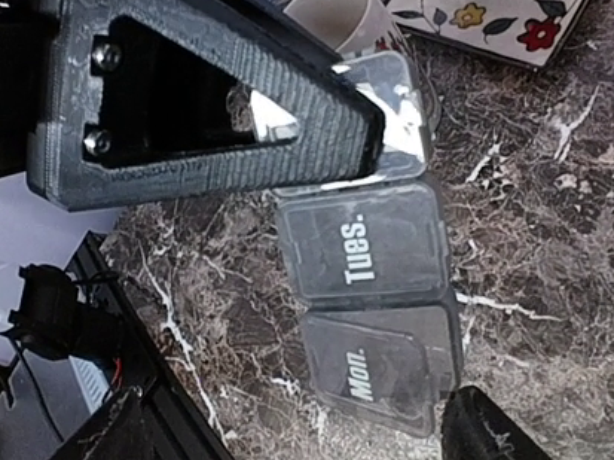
(1) Looking at the photo, should the gripper move up or down to decrease its distance from the square flowered plate located at (512, 11)?
Solution: up
(2) From the camera's view, does the square flowered plate located at (512, 11) sit to the right or to the left of the white mug?
Solution: right
